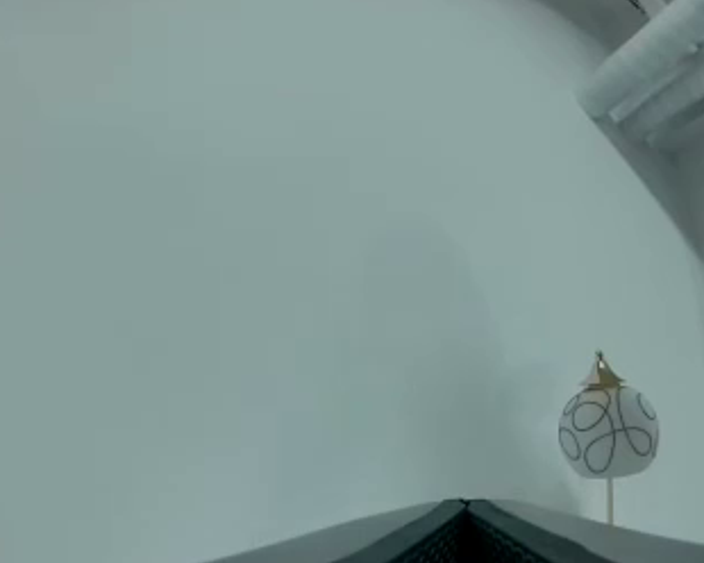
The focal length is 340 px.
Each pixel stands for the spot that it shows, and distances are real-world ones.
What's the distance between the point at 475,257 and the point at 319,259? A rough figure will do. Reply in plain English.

Somewhere around 11 inches.

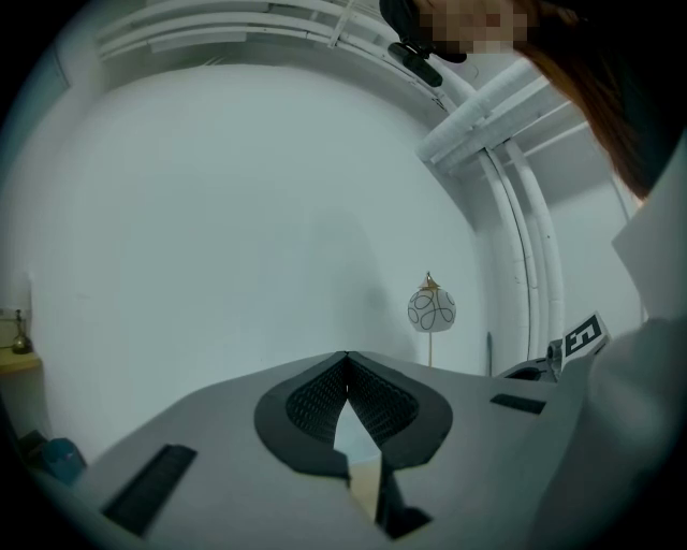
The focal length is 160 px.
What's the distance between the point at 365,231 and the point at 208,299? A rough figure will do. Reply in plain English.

Somewhere around 22 inches.

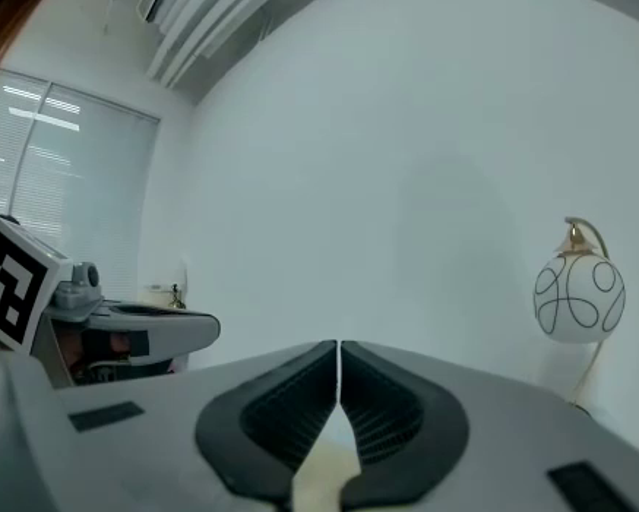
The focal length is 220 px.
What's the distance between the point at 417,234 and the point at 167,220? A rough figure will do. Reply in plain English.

Somewhere around 75 inches.

